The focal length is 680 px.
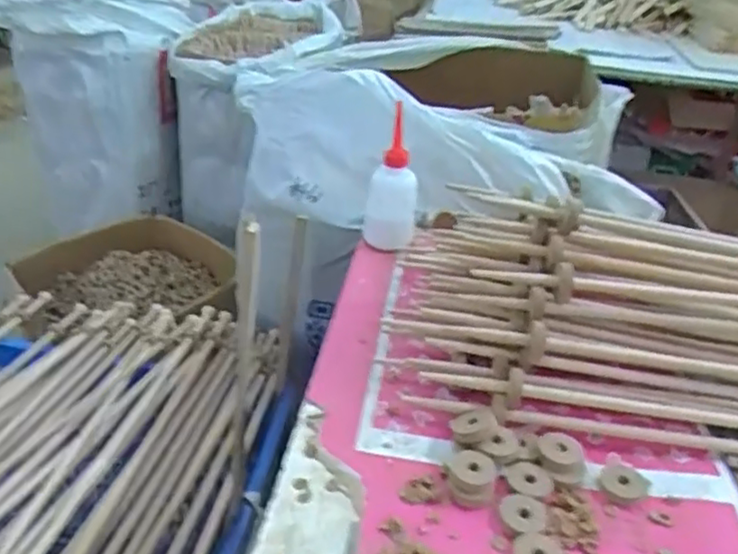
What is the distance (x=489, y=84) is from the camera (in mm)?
1195

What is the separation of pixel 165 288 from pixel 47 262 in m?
0.292

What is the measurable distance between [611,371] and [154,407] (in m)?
0.599

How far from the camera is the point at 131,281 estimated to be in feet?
4.488

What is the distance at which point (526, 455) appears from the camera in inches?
21.14

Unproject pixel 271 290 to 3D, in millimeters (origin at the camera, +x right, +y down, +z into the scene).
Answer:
(-153, 20, 1053)

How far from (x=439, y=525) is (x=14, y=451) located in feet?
1.896

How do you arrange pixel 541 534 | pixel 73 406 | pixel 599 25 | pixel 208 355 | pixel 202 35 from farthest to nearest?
1. pixel 599 25
2. pixel 202 35
3. pixel 208 355
4. pixel 73 406
5. pixel 541 534

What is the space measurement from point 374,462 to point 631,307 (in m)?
0.262

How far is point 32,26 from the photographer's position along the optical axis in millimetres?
1497

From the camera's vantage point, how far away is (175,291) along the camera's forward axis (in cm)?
138.6

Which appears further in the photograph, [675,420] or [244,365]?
[244,365]

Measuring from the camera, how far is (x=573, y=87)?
1194mm

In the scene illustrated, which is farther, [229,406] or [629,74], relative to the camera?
[629,74]

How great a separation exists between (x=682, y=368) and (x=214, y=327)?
0.681 metres

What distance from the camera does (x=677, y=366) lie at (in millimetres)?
589

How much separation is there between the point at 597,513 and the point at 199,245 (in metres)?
1.179

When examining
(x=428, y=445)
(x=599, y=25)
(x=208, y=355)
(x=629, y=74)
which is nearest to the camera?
(x=428, y=445)

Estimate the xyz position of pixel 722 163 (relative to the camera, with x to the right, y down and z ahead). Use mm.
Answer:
(1041, -334, 1990)

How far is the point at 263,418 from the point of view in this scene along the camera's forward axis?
93.1 cm

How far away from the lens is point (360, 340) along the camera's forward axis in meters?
0.659

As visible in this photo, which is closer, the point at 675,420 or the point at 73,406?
the point at 675,420

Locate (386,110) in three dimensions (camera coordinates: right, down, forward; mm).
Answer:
(24, -226, 916)
